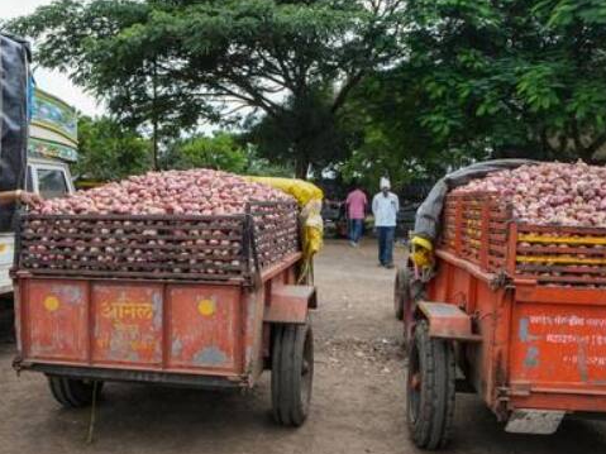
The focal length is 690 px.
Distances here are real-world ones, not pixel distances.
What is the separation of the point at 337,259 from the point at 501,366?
1185 cm

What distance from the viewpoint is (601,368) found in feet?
12.2

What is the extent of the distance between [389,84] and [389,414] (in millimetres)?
13979

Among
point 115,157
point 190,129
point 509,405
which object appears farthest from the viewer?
point 115,157

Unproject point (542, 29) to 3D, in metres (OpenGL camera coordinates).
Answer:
(5.19, 4.28, -15.63)

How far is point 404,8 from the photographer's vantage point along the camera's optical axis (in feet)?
57.4

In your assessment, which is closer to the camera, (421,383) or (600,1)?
(421,383)

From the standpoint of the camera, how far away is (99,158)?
27.4 meters

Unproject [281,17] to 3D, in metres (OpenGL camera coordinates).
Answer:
(-0.53, 5.07, -17.01)

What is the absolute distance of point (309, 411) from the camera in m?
5.19

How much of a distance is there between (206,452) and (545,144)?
581 inches

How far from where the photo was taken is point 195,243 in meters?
4.13

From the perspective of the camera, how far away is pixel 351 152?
23.2 m

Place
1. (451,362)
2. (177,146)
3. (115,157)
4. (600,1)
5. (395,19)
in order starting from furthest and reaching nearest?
(177,146) → (115,157) → (395,19) → (600,1) → (451,362)

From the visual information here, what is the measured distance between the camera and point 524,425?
372cm

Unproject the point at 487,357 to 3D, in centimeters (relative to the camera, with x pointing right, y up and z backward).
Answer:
(103, -73, -392)

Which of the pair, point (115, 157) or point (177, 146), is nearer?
point (115, 157)

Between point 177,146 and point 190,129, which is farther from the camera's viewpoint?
point 177,146

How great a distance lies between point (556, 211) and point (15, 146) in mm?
4807

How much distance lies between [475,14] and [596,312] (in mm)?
12833

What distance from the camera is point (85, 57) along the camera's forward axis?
18.9 m

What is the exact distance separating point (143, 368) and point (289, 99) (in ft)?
62.0

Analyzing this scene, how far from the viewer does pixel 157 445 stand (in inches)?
174
